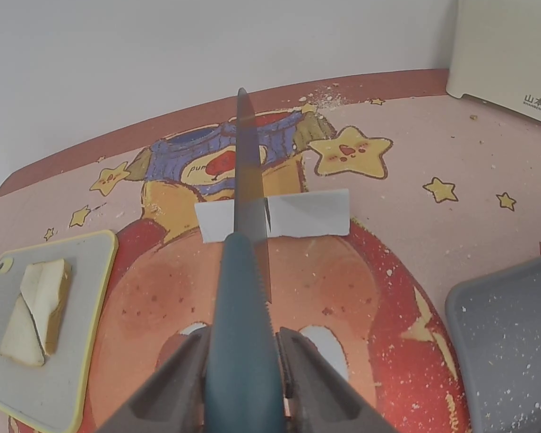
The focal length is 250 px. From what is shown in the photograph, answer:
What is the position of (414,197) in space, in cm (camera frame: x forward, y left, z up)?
(19.3, -12.2, 1.5)

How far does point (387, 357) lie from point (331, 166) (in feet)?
0.550

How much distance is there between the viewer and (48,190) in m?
0.327

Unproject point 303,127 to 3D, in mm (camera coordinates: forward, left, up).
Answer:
(281, -40, 105)

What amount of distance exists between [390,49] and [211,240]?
0.384 metres

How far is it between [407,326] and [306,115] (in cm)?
25.6

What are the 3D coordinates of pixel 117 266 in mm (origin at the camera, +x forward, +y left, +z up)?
(202, 141, -48)

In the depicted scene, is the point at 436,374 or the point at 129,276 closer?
the point at 436,374

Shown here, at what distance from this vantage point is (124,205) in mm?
254

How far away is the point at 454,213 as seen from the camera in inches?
6.94

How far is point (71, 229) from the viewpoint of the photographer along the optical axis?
0.250 metres

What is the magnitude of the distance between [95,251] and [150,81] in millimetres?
293

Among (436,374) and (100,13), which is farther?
(100,13)

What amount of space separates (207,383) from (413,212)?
189 millimetres

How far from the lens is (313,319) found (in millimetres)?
151

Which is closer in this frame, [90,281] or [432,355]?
[432,355]

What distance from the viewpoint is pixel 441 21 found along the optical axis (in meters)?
0.270

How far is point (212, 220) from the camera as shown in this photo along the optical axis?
187mm

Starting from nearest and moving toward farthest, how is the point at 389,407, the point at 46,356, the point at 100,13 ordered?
the point at 389,407
the point at 46,356
the point at 100,13

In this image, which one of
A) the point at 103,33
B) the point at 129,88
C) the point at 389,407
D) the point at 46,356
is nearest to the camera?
the point at 389,407

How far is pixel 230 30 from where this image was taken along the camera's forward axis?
296mm

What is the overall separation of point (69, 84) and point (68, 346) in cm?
43.8

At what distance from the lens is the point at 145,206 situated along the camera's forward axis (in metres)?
0.247
